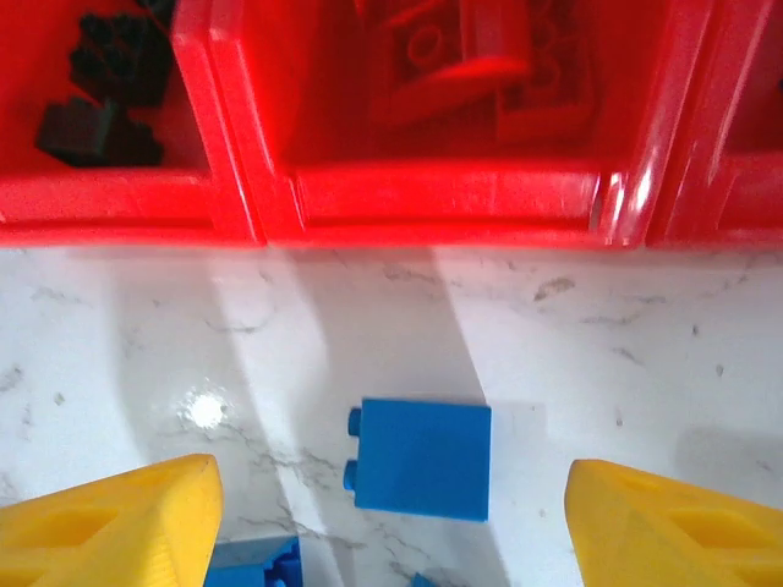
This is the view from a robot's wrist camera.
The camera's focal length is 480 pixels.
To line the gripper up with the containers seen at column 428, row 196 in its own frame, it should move 1 cm to the right and 4 cm up.
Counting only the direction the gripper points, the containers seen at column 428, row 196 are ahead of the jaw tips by 8 cm.
